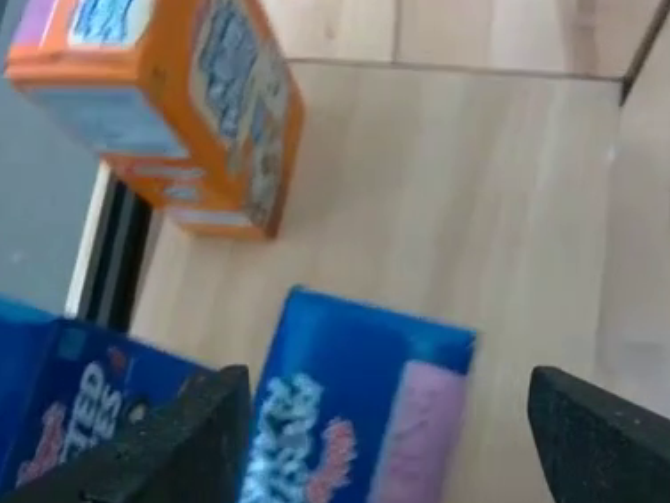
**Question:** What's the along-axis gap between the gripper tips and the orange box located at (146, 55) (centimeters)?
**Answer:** 6.4 cm from the fingertips.

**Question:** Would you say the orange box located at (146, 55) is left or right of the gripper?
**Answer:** The answer is left.

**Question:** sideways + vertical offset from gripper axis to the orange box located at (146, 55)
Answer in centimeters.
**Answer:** Move 6.0 cm to the left and 6.2 cm up.

